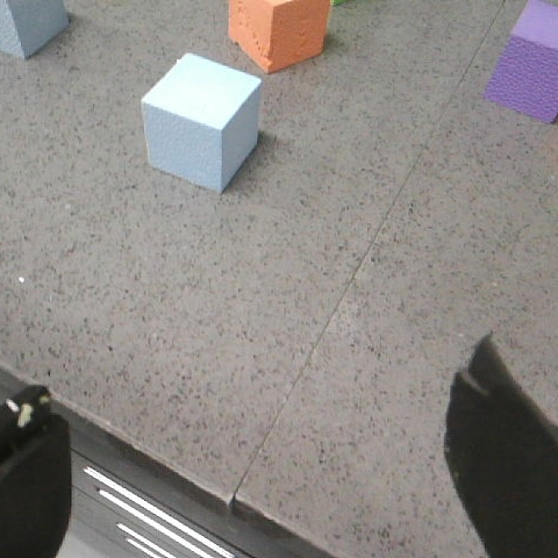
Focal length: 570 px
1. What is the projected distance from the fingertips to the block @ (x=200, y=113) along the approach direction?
10.9 in
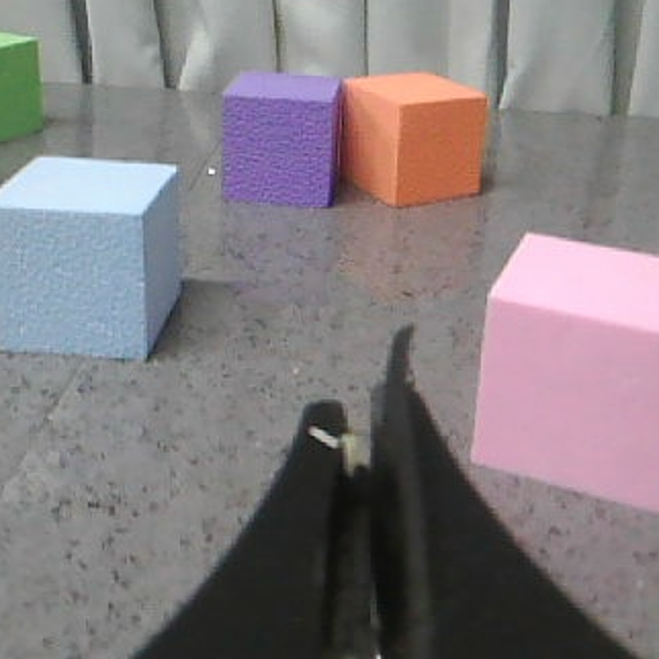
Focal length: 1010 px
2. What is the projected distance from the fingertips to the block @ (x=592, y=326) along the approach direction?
6.7 in
